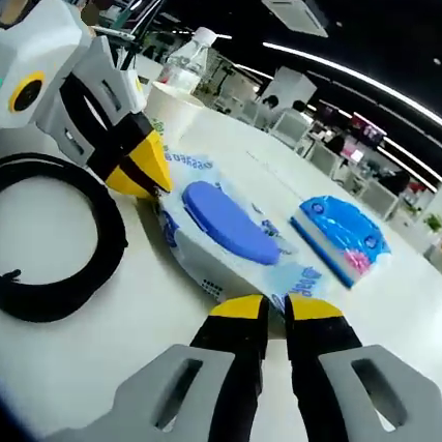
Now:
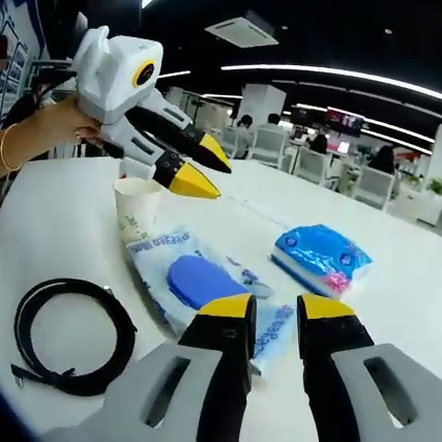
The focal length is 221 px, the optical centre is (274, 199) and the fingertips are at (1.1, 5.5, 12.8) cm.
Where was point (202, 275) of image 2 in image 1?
[222, 208]
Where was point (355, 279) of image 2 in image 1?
[378, 263]
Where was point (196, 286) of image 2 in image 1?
[215, 215]
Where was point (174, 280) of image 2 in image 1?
[192, 199]
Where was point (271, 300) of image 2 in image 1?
[296, 257]
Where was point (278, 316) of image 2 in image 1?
[306, 275]
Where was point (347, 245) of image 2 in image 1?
[374, 229]
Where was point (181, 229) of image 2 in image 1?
[204, 157]
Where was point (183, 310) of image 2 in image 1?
[199, 234]
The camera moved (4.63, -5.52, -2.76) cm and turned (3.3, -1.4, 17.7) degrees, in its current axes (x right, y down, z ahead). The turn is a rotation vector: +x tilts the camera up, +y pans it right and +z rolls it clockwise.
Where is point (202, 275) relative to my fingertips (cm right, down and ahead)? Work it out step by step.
In image 1: (222, 208)
Lens distortion: too large to triangulate
Depth by eye ≈ 23.0 cm
Right of the camera ≈ -8.1 cm
Down from the camera ≈ 8.7 cm
Offset = (right, down, depth) - fingertips = (-8.1, 8.7, 23.0) - (1.1, 5.5, 12.8) = (-9.2, 3.2, 10.2) cm
Is that point where the fingertips would close? no
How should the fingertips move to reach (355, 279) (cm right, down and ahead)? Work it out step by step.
In image 1: (378, 263)
Lens distortion: too large to triangulate
Depth by eye ≈ 27.3 cm
Right of the camera ≈ 11.0 cm
Down from the camera ≈ 10.9 cm
Offset = (right, down, depth) - fingertips = (11.0, 10.9, 27.3) - (1.1, 5.5, 12.8) = (9.9, 5.4, 14.5) cm
Is that point where the fingertips would close? no
